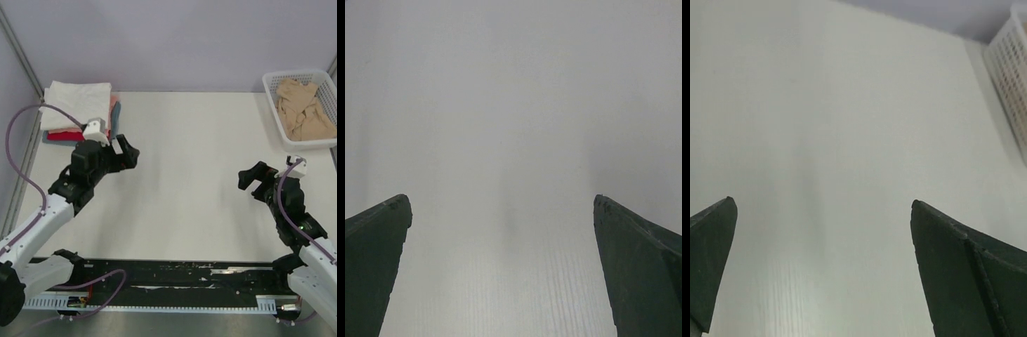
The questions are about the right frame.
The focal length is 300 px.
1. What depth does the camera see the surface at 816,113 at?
430 millimetres
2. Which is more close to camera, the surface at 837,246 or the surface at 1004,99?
the surface at 837,246
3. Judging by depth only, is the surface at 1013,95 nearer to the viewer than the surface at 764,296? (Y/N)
N
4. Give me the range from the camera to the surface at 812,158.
404 millimetres
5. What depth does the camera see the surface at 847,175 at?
424 millimetres
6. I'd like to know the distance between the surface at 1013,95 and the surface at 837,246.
491 millimetres
